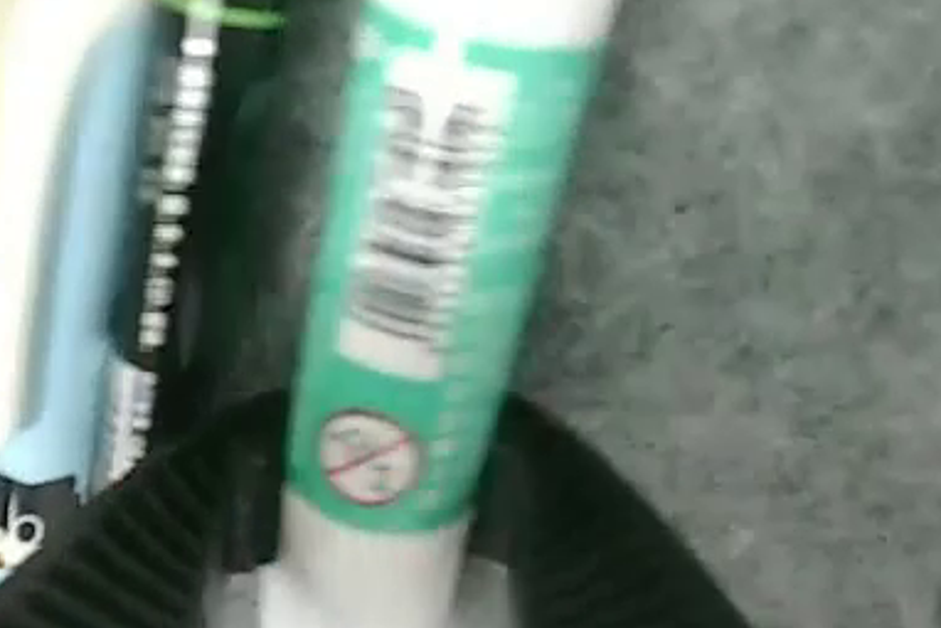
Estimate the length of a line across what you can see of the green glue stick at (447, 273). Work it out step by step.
True size ≈ 2.0 cm
Edges: (320, 243), (536, 294)
Size in the image = √((536 − 320)² + (294 − 243)²) = 222 px
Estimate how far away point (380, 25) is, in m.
0.09
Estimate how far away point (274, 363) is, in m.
0.12
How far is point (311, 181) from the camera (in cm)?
10.9
